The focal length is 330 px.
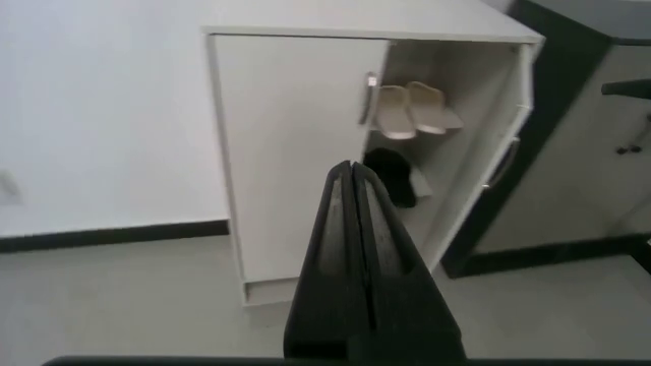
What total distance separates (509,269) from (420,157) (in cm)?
54.1

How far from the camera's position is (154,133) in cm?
79.7

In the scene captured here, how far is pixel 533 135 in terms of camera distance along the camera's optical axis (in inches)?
27.86

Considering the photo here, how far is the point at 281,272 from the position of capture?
81.4 cm

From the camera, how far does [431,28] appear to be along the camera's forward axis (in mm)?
485

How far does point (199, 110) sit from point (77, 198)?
0.440m

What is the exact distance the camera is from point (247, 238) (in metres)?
0.687

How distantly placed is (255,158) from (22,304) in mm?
828

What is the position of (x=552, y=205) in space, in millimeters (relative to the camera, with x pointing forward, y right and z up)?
(865, 598, -54)

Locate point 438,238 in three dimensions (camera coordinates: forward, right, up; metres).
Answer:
(0.834, 0.288, -0.133)

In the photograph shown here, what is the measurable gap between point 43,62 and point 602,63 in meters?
1.037

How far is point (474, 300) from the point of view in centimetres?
101.8

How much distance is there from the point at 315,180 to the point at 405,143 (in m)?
0.431

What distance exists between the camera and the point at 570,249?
43.15 inches

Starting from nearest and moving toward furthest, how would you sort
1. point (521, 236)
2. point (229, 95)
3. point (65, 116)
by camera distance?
point (229, 95), point (65, 116), point (521, 236)

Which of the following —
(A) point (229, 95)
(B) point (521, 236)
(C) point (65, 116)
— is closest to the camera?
(A) point (229, 95)

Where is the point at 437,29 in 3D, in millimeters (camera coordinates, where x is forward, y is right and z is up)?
(485, 166, 227)

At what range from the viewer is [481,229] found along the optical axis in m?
0.884

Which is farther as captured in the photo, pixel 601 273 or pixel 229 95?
pixel 601 273

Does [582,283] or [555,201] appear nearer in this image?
[555,201]

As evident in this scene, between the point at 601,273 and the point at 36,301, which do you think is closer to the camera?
the point at 36,301

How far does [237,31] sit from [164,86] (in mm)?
405

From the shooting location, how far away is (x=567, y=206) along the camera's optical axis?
888 millimetres
